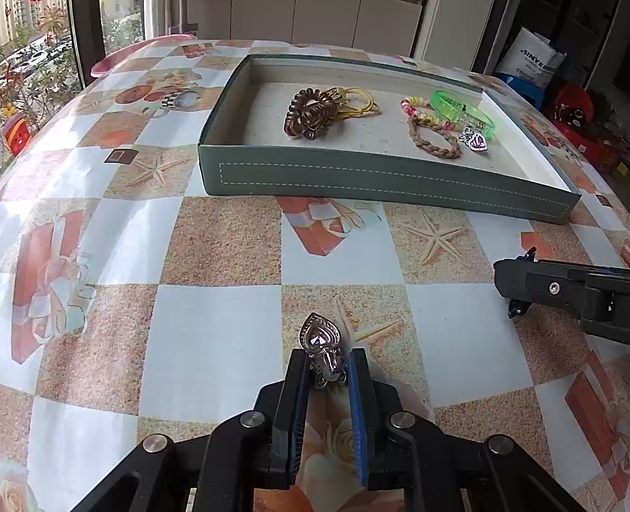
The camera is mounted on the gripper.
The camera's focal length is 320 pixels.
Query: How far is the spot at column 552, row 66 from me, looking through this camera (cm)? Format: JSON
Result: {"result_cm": 106.9}
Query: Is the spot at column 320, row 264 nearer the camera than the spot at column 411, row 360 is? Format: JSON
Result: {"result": false}
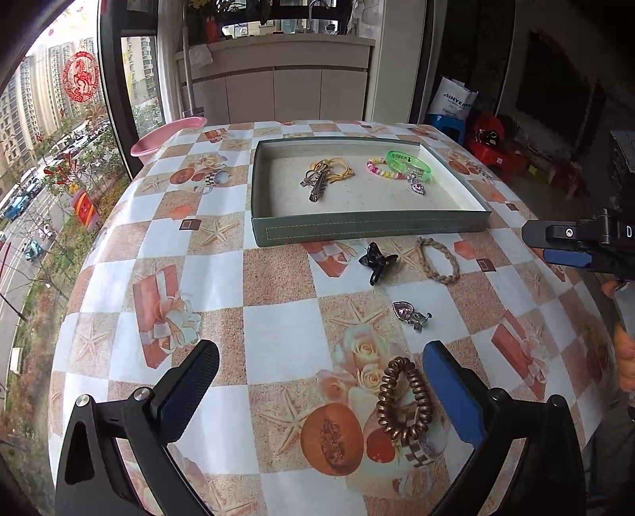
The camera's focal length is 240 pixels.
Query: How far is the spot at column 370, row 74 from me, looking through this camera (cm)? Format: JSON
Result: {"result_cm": 116.8}
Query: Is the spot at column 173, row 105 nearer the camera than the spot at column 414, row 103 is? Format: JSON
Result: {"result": true}
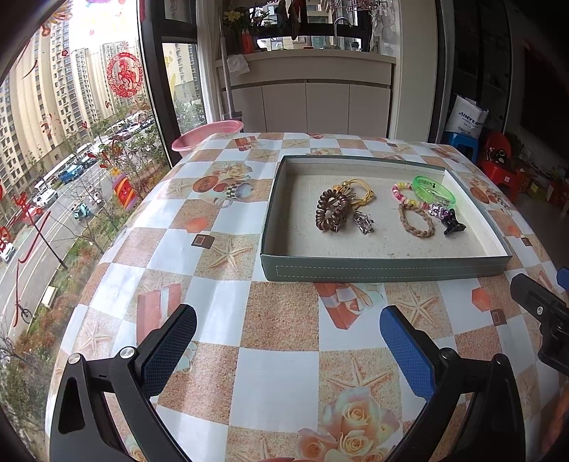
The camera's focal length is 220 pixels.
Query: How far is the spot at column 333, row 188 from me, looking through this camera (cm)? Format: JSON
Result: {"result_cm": 29.0}
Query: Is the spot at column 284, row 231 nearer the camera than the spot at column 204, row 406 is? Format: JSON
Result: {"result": false}
